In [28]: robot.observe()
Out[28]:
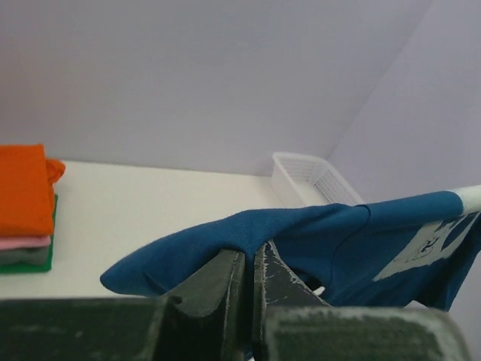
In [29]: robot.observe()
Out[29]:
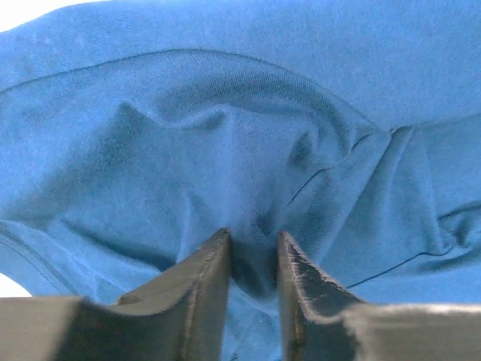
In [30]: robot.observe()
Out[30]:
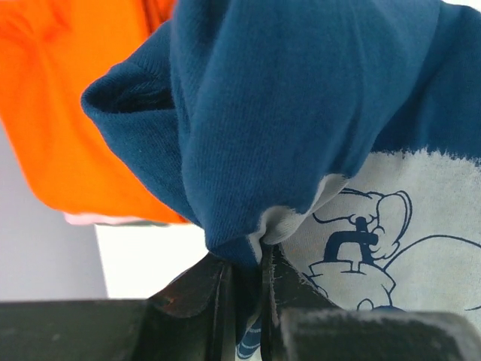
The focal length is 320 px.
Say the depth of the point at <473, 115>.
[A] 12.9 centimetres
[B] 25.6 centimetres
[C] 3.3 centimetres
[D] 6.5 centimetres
[A]
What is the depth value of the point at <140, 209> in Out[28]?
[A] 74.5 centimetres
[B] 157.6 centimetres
[A]
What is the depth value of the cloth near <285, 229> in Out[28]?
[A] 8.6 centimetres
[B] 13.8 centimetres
[B]
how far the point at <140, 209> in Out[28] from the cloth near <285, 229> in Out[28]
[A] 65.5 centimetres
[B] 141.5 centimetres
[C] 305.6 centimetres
[A]
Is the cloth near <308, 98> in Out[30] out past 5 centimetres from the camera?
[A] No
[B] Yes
[B]
